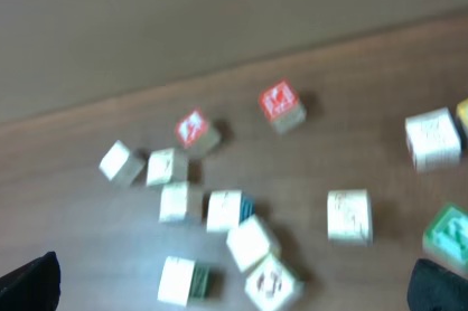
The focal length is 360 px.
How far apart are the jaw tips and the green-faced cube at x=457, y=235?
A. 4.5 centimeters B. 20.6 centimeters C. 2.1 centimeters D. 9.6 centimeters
B

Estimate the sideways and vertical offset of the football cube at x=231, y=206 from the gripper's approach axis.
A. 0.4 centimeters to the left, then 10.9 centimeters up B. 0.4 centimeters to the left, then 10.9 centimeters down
B

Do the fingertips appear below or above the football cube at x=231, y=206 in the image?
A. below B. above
A

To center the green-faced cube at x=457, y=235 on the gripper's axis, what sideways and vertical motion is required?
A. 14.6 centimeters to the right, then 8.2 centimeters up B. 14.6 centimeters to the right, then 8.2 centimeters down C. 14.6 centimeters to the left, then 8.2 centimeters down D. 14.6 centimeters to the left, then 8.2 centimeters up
B

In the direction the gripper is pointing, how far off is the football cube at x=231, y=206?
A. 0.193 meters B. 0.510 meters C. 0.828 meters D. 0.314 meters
A

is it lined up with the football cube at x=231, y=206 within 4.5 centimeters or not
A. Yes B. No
B

